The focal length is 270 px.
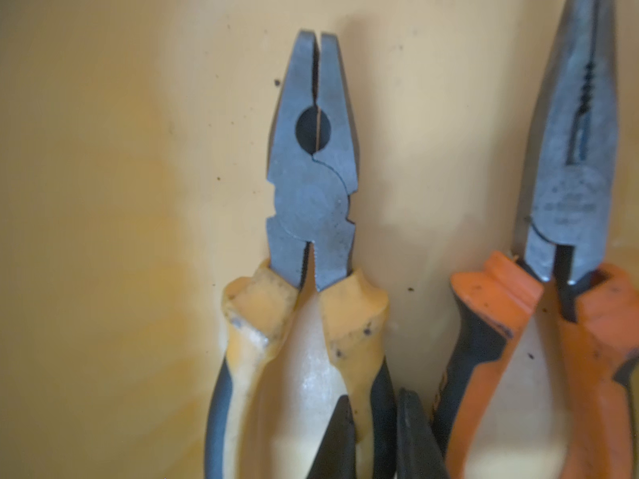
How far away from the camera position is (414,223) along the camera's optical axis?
0.08 m

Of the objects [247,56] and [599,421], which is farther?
[247,56]

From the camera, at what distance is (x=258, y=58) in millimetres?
91

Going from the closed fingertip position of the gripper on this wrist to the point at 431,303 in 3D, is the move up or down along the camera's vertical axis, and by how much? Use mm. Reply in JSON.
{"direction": "up", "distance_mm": 34}

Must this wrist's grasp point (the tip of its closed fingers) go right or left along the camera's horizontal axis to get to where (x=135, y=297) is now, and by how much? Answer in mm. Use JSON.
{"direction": "left", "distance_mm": 72}

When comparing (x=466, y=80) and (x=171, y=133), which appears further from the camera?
(x=171, y=133)

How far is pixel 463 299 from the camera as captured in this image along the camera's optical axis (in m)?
0.07

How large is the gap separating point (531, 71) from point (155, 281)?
0.429ft

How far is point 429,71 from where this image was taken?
7.7 centimetres

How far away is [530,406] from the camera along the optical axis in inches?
3.07

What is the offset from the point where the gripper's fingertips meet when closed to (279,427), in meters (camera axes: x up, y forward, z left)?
(-0.013, 0.010, 0.030)

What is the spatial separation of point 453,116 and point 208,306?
10.3cm

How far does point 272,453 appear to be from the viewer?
0.10m

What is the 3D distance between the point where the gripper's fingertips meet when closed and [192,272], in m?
0.07

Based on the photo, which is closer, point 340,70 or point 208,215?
point 340,70

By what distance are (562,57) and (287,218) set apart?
7.7cm

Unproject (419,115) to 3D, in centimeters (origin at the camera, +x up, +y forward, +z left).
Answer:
(3.5, 7.9, -3.1)

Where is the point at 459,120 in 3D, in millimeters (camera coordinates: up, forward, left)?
(33, 76, -43)

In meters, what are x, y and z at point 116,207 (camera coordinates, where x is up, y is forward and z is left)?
(0.009, 0.092, 0.060)

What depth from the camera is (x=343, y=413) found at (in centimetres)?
7.8

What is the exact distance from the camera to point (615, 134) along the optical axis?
0.05m

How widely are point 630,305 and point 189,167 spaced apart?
0.14m

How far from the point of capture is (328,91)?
7.2 centimetres

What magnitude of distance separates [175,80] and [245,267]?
0.06 metres
